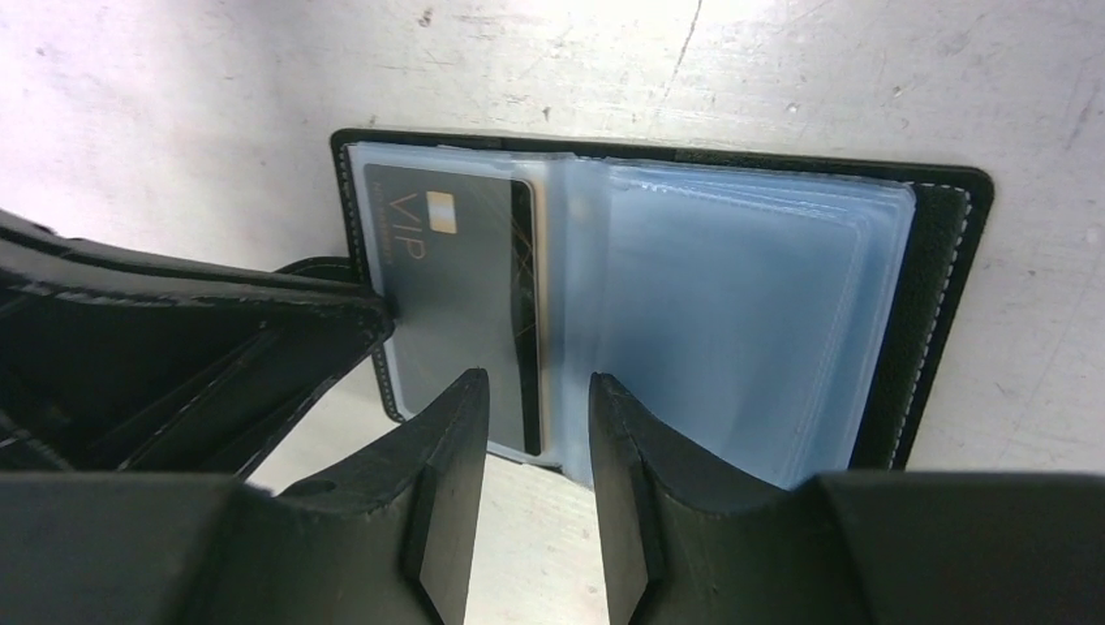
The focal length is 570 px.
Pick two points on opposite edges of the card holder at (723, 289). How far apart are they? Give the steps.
Actual span: about 14.4 cm
Edge pixels: (384, 298), (944, 337)
Span in the image = sqrt((944 - 384)^2 + (337 - 298)^2) = 561 px
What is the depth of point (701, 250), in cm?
12.3
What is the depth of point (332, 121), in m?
0.164
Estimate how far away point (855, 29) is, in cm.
10.1
